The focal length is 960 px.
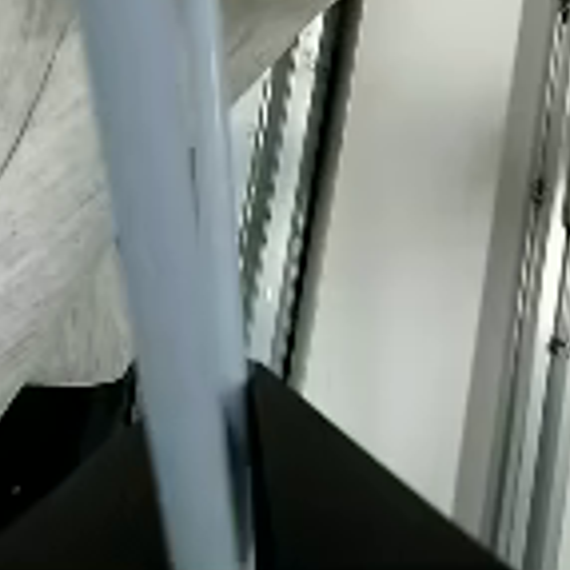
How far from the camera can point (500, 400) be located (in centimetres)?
34.8

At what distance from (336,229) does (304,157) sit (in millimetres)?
27

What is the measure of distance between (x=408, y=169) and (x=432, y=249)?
0.03 metres

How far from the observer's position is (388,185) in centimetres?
34.1

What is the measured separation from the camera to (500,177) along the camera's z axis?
13.86 inches

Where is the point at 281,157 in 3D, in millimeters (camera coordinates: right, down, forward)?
(-1, -44, 332)

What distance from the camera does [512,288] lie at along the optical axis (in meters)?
0.35

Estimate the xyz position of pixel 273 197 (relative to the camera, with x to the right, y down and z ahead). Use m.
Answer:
(-0.004, -0.030, 0.331)

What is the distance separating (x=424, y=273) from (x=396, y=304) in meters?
0.01

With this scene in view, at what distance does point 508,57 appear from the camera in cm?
35.4

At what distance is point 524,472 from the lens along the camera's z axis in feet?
1.12

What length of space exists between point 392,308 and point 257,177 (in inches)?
2.61

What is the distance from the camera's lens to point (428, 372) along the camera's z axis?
34.2 cm

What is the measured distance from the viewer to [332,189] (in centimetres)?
33.6

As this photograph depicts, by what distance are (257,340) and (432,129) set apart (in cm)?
9.8

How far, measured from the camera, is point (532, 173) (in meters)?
0.35

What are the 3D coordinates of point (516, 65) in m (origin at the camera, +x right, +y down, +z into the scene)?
(0.084, -0.080, 0.355)

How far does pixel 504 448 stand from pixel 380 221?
0.09 metres
